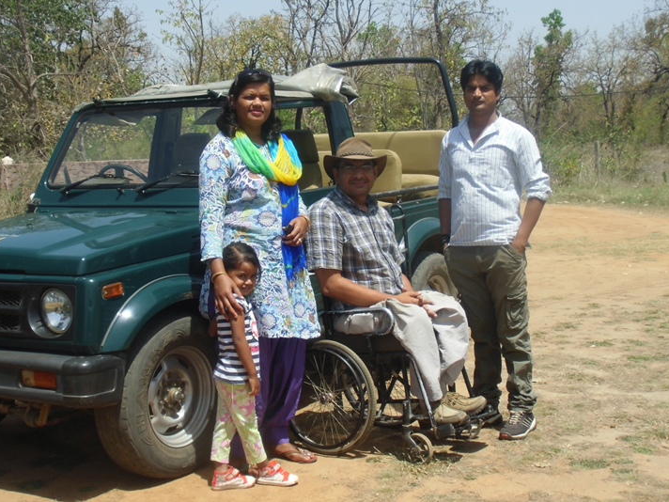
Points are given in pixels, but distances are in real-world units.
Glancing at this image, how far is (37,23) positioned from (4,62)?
6.68 feet

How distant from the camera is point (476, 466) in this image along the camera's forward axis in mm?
3701

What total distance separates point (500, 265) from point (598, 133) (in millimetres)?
25832

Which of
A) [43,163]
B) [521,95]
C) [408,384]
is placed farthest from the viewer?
[521,95]

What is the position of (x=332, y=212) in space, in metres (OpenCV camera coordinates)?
(-0.01, -0.19, 3.85)

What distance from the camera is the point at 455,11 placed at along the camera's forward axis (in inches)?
721

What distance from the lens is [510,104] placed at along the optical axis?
103ft

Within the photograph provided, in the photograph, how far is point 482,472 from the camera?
362cm

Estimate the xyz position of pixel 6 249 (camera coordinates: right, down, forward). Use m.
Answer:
(-1.47, -0.01, 3.36)

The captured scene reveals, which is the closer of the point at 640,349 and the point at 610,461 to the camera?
the point at 610,461

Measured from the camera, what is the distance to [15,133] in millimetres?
14268

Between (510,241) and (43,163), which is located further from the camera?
(43,163)

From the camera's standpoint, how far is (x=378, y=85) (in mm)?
15682

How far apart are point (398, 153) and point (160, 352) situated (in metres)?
3.58

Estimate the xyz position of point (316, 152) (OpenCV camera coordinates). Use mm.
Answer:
(-116, -622, 4765)

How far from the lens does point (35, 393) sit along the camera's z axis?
10.4 ft

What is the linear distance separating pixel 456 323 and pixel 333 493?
106cm

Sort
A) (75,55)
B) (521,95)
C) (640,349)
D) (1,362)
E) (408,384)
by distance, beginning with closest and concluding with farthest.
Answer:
(1,362) → (408,384) → (640,349) → (75,55) → (521,95)

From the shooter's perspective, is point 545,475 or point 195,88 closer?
point 545,475

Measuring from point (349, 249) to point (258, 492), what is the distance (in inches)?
50.2

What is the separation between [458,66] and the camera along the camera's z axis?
1856cm

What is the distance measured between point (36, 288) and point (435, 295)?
6.48 ft

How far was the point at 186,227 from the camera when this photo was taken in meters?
3.70
